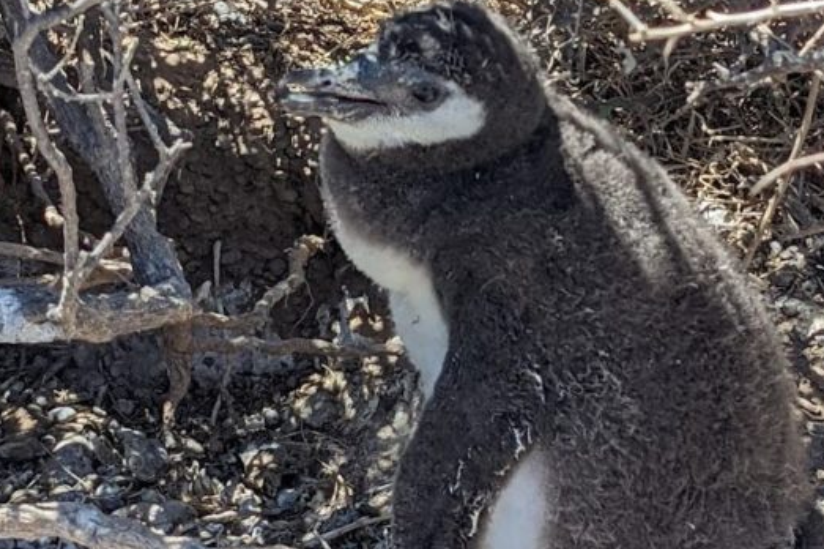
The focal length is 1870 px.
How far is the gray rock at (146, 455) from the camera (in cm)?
424.2
